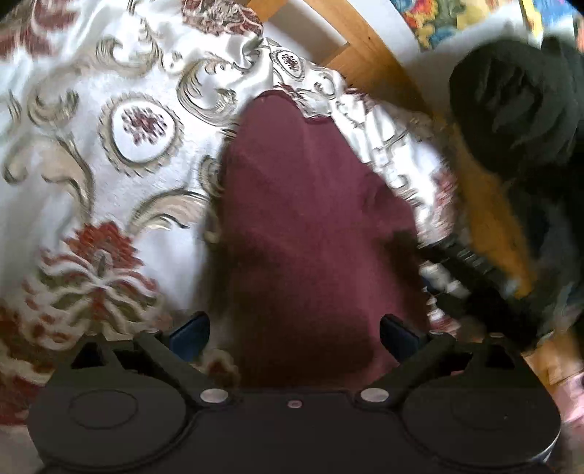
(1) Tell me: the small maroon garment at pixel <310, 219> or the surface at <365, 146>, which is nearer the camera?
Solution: small maroon garment at pixel <310, 219>
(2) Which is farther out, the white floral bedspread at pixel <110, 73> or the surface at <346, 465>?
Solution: white floral bedspread at pixel <110, 73>
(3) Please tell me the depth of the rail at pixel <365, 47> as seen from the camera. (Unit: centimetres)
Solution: 40.2
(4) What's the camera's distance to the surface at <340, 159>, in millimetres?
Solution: 265
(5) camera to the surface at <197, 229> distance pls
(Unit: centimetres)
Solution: 17.2
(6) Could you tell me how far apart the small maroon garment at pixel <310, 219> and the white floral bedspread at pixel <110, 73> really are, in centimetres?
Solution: 19.9
